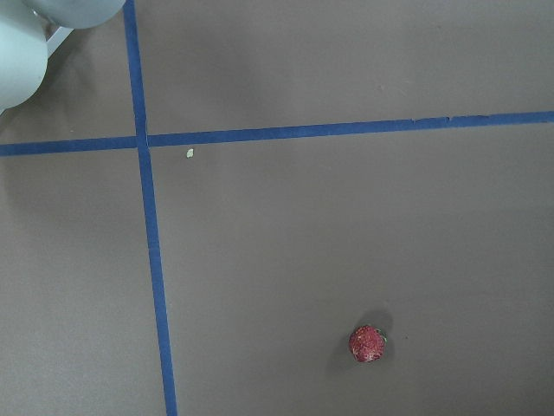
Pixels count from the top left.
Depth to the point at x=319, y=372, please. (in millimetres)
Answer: 374
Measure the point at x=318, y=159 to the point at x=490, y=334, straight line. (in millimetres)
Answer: 233
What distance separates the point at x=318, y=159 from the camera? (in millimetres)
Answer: 350
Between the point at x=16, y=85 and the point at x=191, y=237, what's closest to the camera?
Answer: point at x=16, y=85
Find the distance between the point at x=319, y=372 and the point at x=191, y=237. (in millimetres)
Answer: 172
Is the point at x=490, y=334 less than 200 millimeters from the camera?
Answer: no
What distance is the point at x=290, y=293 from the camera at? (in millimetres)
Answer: 363
